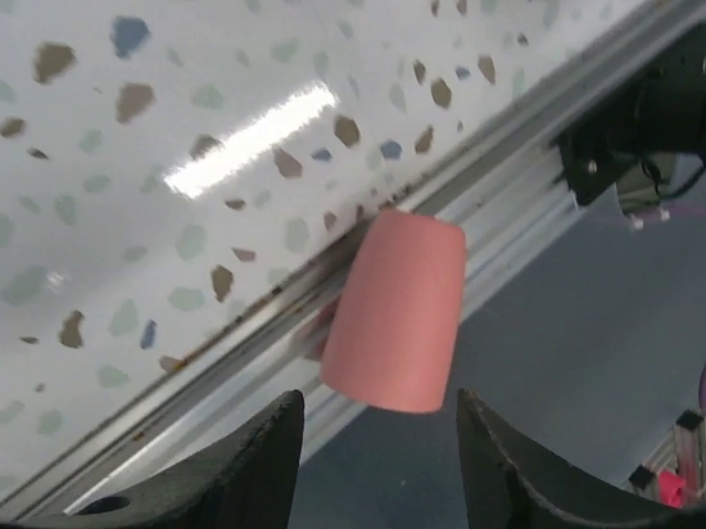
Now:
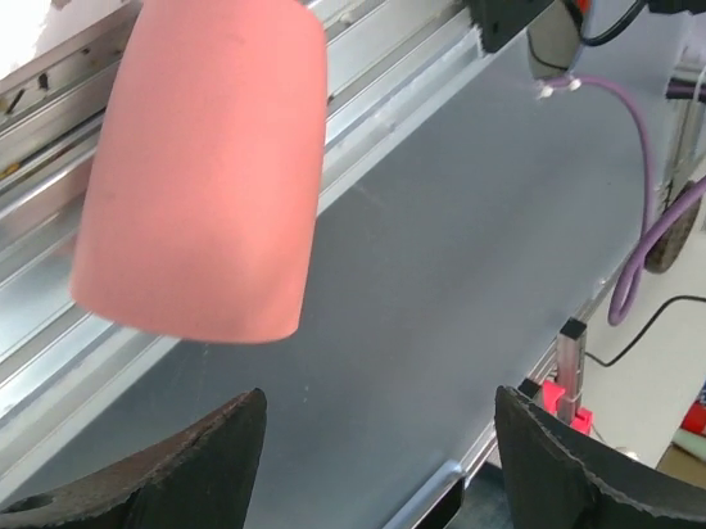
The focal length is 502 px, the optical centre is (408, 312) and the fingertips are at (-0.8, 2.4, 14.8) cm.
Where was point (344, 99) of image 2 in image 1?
[475, 251]
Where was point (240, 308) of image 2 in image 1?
[399, 390]
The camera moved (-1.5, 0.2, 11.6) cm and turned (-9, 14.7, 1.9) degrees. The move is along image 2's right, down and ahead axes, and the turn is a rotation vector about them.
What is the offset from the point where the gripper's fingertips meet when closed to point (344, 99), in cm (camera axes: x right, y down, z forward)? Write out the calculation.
Same point in image 1: (475, 251)
Lens distortion: small
Without the rotation = (475, 251) rotated by (9, -14.7, -1.9) degrees = (342, 168)
Disparity in y = 168 - 99 = 69 px
Pixels from centre = 168 - 312 = -144 px
Depth = (focal length * move down - pixels from centre * move ahead) / disparity = (502 * 0.2 - (-144) * 11.6) / 69 = (100.4 - (-1670.4)) / 69 = 1770.8 / 69 = 25.7 cm
Right of the camera = (x - centre x) * depth / focal length = (344 - 408) * 25.7 / 502 = -3.3 cm
Down from the camera = (y - centre y) * depth / focal length = (99 - 312) * 25.7 / 502 = -10.9 cm
Offset = (right, down, depth) - fingertips = (-3.3, -10.9, 25.7) - (-0.8, 2.4, 14.8) = (-2.5, -13.3, 10.9) cm
Would the fingertips close on that exact spot? no
